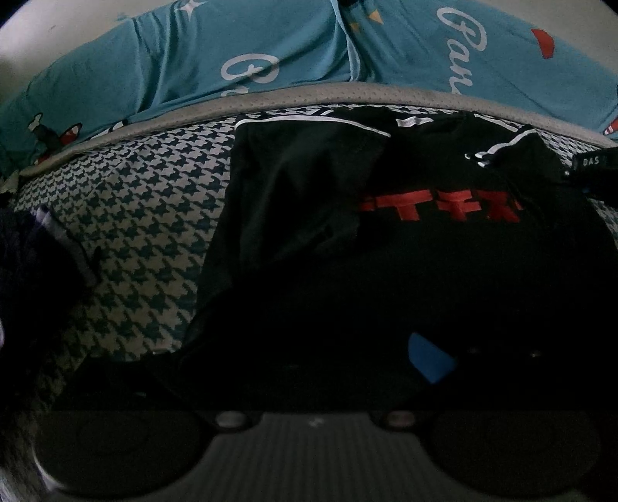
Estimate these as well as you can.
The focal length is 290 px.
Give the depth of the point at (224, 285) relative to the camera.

That's 16.0cm.

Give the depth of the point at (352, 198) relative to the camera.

That's 19.4cm.

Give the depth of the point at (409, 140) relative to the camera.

That's 23.7cm.

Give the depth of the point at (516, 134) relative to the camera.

That's 24.8cm.

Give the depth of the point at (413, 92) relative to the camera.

That's 29.9cm.

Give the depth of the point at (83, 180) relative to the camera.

That's 25.5cm.

